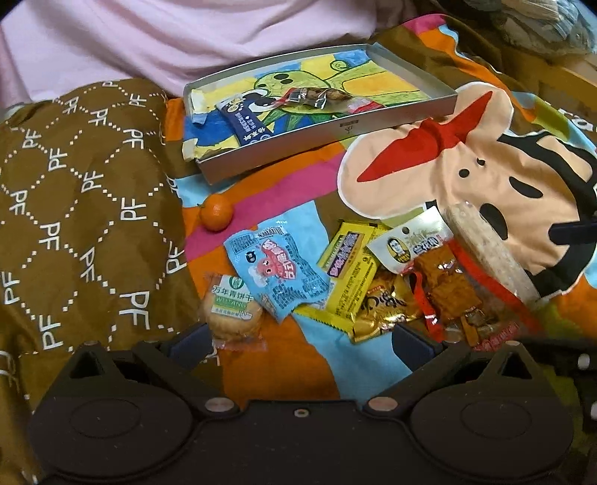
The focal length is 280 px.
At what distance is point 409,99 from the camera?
343 millimetres

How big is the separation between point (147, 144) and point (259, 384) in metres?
0.28

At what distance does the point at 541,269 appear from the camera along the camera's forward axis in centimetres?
20.3

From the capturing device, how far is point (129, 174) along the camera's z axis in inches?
9.60

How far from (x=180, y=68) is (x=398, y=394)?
20.95 inches

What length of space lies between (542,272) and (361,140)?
0.25m

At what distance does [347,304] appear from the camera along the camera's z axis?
21.0 cm

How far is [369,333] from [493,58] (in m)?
0.56

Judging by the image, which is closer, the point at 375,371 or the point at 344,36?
the point at 375,371

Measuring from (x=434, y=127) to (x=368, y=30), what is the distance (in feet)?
1.13

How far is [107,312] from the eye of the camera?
17.8cm

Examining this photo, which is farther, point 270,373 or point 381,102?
point 381,102

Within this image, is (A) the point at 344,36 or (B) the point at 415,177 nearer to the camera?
(B) the point at 415,177

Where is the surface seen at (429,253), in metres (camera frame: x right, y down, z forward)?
(0.106, -0.004, 0.217)

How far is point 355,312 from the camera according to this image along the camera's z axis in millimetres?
207

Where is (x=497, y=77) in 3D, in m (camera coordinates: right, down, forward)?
(0.347, -0.321, 0.326)

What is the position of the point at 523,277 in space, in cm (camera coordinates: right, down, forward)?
(17.8, 1.6, 17.3)

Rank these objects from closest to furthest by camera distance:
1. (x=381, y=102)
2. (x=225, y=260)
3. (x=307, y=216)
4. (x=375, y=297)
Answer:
(x=375, y=297) → (x=225, y=260) → (x=307, y=216) → (x=381, y=102)

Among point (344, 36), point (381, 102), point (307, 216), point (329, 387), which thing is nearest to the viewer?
point (329, 387)

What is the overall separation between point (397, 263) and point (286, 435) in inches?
7.57

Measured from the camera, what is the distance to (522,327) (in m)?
0.15

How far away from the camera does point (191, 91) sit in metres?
0.38

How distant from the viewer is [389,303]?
21.0cm
